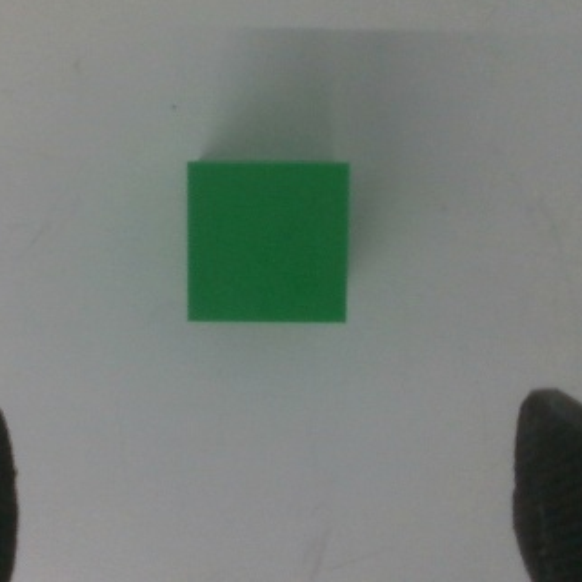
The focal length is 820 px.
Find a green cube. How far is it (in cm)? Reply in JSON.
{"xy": [270, 240], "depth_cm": 24.4}
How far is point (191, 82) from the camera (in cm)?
29.3
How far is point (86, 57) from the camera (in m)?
0.293
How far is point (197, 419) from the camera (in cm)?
30.5
